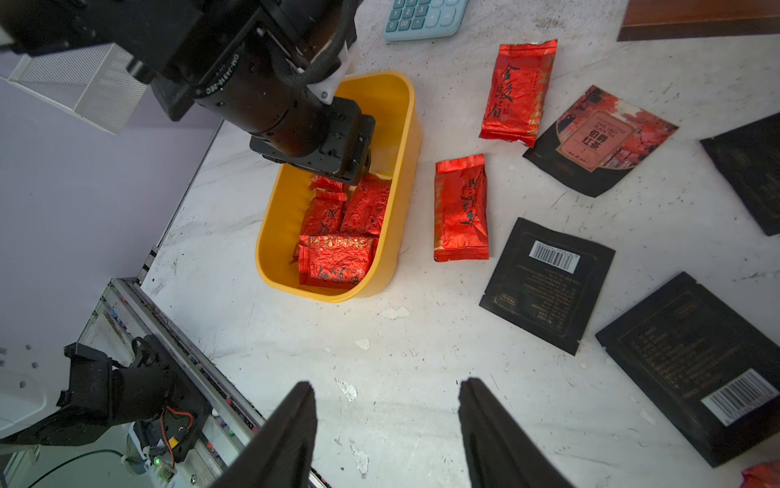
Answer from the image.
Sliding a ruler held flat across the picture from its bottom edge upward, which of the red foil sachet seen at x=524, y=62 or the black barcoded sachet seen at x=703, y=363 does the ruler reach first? the black barcoded sachet
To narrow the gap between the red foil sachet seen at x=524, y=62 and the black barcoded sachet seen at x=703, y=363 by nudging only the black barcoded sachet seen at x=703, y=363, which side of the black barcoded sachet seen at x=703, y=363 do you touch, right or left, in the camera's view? right
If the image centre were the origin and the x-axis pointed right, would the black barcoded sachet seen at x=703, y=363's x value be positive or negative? positive
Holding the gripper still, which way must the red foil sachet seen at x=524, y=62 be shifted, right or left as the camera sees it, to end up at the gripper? left
